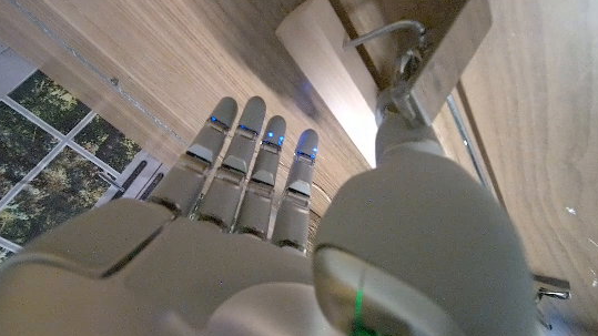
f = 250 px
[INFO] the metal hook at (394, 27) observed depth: 11.6 cm.
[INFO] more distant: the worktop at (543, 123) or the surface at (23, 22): The surface at (23, 22).
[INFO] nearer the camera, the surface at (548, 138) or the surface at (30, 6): The surface at (548, 138).
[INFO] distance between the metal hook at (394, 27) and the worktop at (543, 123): 8.3 cm.
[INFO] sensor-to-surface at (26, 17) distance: 29.8 cm.
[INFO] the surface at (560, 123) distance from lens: 12.3 cm.
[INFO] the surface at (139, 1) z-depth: 18.2 cm.
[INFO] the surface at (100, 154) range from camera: 52.4 cm.
